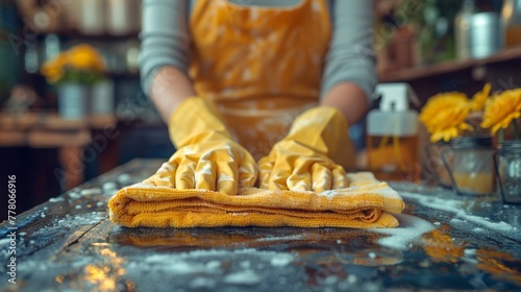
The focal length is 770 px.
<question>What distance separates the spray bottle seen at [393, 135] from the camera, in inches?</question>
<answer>Roughly 53 inches from the viewpoint.</answer>
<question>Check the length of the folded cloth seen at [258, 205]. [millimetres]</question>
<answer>I make the folded cloth seen at [258, 205] about 353 millimetres.</answer>
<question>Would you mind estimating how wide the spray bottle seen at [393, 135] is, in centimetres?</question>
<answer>The spray bottle seen at [393, 135]: about 9 centimetres.</answer>
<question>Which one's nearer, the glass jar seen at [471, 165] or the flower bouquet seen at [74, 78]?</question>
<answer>The glass jar is in front.</answer>
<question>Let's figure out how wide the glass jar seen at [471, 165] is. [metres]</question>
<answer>Something like 0.07 metres.</answer>
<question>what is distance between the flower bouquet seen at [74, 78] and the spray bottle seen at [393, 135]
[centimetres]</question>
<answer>The distance is about 136 centimetres.</answer>
